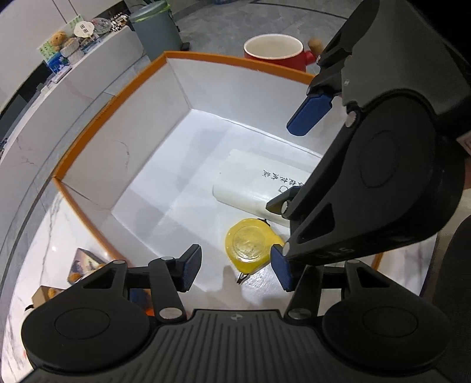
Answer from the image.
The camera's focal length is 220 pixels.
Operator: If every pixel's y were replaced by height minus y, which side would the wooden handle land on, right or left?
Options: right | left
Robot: right
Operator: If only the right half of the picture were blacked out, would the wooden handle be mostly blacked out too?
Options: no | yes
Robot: yes
